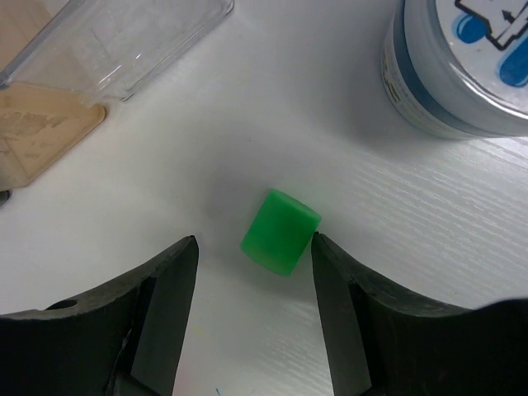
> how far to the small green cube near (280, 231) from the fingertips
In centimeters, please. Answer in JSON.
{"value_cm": 1.3}
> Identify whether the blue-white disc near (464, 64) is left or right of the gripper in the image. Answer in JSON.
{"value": "right"}
